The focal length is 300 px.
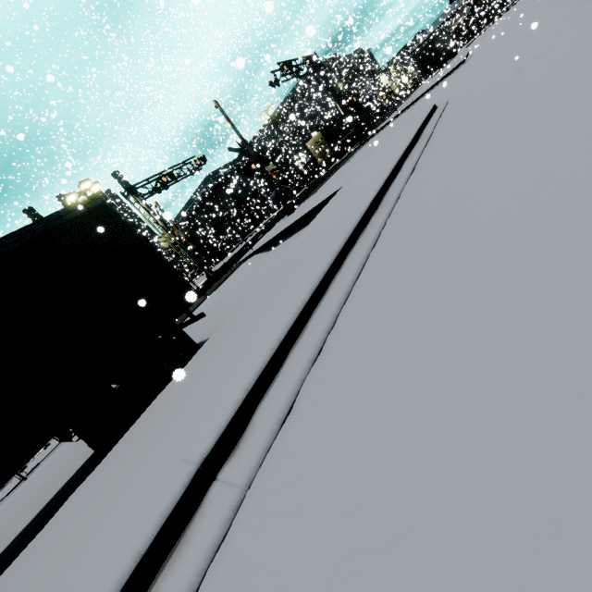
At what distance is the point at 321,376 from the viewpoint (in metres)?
2.60

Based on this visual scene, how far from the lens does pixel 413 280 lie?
9.21 ft

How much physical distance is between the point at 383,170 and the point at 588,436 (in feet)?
23.0

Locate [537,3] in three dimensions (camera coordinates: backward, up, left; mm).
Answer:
(-20062, 19843, -16395)

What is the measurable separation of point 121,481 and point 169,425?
0.65 metres

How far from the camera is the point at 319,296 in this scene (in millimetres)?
3791

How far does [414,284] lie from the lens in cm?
275

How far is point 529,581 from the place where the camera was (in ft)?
3.04

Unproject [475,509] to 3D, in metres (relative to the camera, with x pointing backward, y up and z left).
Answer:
(-1.16, -0.83, -0.70)

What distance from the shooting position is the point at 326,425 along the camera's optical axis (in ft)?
6.80

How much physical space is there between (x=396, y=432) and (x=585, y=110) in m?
4.00

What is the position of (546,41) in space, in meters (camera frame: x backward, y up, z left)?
(-7.66, 6.60, -6.48)

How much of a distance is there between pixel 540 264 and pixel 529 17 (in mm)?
23619

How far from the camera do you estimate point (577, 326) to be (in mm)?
1438

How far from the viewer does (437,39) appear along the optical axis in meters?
40.1

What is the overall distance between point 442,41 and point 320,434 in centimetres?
5804

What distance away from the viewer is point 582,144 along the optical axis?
2.66 meters

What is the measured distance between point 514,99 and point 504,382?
6334 millimetres

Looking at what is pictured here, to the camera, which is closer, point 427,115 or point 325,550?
point 325,550

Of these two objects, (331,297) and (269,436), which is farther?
(331,297)

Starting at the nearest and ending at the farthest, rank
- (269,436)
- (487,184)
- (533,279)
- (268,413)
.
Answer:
1. (533,279)
2. (269,436)
3. (268,413)
4. (487,184)

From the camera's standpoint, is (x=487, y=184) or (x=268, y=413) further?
(x=487, y=184)

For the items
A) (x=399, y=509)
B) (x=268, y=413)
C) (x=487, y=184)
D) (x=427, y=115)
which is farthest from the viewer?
(x=427, y=115)
